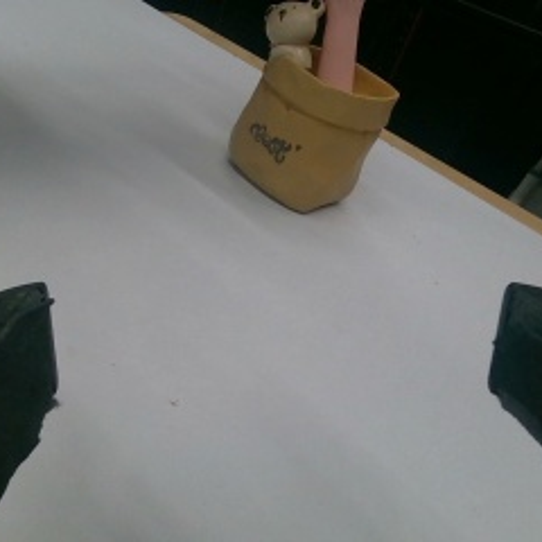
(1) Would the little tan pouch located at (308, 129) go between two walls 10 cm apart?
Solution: yes
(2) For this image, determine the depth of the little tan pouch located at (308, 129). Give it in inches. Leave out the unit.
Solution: 10.6
